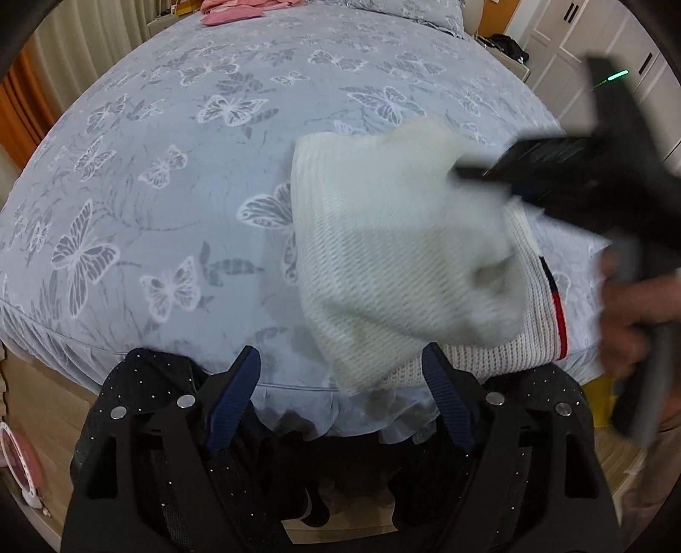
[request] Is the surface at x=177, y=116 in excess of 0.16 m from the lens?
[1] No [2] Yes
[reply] [2] Yes
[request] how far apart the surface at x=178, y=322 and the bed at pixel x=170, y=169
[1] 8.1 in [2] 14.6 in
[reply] [1] 8.1 in
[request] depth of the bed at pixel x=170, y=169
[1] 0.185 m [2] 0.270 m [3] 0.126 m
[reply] [2] 0.270 m
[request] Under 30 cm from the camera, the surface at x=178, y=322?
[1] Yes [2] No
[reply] [1] Yes
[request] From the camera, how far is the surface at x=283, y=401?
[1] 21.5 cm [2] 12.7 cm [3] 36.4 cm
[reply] [1] 21.5 cm
